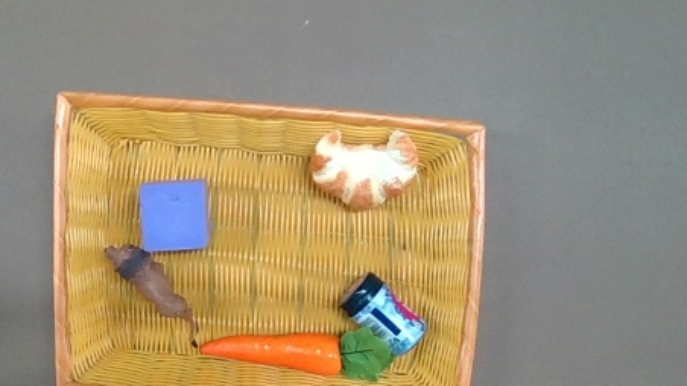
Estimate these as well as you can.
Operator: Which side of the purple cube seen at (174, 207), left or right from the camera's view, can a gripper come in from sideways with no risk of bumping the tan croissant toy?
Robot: left
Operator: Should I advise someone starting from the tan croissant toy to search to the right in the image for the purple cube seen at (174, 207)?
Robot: no
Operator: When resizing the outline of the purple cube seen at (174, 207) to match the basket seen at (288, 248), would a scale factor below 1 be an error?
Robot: yes
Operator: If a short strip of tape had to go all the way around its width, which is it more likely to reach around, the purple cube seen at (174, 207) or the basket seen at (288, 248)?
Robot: the purple cube
